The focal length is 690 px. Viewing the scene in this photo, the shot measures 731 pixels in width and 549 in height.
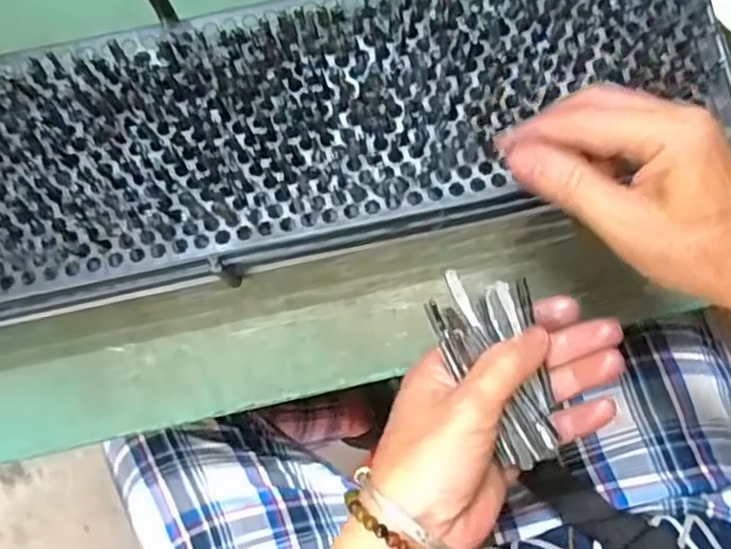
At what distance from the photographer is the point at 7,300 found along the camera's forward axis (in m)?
0.384

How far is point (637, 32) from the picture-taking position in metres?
0.378

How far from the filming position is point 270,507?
0.488 meters

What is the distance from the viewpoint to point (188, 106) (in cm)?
38.9

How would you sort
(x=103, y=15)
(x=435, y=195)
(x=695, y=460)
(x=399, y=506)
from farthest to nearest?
(x=103, y=15) → (x=695, y=460) → (x=435, y=195) → (x=399, y=506)

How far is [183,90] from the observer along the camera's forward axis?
39.0 centimetres

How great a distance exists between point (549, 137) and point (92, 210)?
24.5 centimetres

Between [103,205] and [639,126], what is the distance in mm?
276

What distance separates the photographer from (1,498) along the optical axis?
40.73 inches

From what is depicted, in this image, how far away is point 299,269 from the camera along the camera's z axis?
0.431 metres

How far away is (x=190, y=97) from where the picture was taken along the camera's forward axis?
389 millimetres

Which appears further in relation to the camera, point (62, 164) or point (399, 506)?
point (62, 164)

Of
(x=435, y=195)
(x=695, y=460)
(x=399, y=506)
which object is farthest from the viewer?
(x=695, y=460)

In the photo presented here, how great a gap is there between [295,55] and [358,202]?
0.090m

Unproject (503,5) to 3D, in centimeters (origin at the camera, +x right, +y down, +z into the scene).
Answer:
(7.8, -15.3, 38.8)

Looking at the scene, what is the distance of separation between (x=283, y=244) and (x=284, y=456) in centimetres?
21.1

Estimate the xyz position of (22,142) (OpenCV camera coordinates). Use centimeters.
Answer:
(-18.8, -7.2, 38.7)

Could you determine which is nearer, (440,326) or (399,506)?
(399,506)

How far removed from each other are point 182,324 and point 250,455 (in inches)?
5.24

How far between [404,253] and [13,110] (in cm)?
23.5

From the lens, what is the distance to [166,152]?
0.386 meters

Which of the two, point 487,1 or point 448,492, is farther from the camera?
point 487,1

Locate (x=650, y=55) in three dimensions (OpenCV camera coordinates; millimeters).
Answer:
(159, -122, 375)
